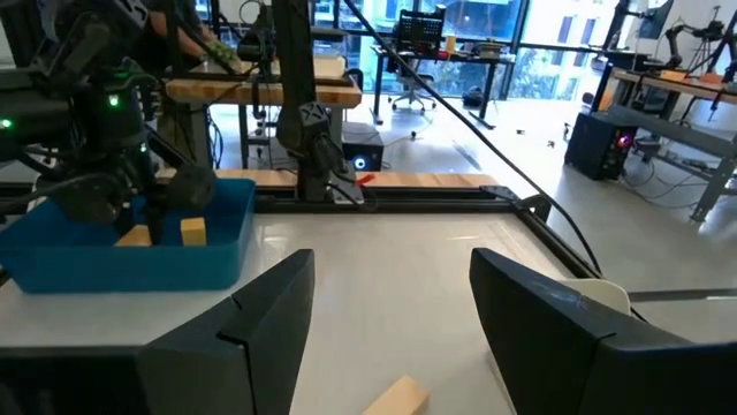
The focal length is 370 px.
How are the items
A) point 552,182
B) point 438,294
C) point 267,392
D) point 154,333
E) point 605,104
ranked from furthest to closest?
point 605,104 → point 552,182 → point 438,294 → point 154,333 → point 267,392

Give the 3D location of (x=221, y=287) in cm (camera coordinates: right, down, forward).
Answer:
(-17.3, 9.7, 44.8)

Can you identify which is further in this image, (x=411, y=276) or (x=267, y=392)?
(x=411, y=276)

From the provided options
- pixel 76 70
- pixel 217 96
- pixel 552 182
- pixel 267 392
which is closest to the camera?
pixel 267 392

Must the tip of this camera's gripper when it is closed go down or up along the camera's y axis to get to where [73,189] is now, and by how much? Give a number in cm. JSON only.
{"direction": "up", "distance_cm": 3.4}

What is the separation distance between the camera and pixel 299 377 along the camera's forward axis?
35.5cm

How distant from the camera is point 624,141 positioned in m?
2.864

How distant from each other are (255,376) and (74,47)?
1.289ft

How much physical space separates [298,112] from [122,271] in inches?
11.79

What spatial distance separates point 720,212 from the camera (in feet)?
8.637

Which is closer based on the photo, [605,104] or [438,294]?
[438,294]

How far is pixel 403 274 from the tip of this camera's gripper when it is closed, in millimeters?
403

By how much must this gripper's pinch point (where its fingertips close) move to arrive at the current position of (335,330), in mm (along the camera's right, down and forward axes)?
(-44, 116, 300)

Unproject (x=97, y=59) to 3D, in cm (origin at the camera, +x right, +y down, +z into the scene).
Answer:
(-24.8, -13.5, 34.3)

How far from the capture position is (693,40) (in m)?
2.922

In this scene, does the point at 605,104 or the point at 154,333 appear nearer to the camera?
the point at 154,333

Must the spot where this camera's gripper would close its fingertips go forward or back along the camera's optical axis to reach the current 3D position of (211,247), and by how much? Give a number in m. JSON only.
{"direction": "forward", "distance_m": 0.307}

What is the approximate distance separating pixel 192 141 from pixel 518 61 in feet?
12.355

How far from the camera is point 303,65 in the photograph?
1.717 feet

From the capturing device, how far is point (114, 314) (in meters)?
0.403

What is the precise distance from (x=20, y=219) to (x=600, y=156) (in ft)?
10.918

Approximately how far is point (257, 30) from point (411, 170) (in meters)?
1.530

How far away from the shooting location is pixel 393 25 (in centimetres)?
351.0

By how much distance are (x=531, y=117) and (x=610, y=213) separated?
1907 millimetres

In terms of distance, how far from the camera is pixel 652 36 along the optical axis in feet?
10.143

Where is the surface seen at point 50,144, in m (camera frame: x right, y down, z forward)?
(-0.305, -0.059, 0.360)

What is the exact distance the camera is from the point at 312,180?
24.62 inches
